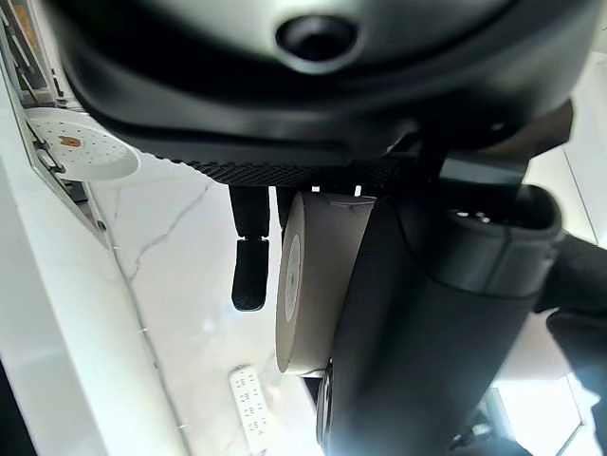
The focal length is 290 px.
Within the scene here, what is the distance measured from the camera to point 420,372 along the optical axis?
67 mm

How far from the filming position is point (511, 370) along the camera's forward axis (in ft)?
0.321

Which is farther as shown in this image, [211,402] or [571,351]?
[211,402]

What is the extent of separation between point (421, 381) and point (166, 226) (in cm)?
77.2

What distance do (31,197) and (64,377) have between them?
0.492 ft

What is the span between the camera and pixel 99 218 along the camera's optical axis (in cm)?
59.4

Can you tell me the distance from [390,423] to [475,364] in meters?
0.027

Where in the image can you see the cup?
(313, 286)

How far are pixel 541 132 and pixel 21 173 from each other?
0.340 m

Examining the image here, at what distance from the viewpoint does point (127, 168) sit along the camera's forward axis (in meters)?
0.518

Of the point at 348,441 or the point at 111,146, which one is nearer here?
the point at 348,441

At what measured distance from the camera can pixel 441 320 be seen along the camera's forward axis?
6.1 cm

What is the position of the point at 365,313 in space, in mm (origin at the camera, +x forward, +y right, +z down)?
(71, 12, 18)

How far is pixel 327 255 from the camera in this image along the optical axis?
0.284 feet

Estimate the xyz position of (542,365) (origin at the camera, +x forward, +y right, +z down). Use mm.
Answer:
(97, 76, 42)

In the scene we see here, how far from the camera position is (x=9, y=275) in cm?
20.8

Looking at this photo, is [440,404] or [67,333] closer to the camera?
[440,404]

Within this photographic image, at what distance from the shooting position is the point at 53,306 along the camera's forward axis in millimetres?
220
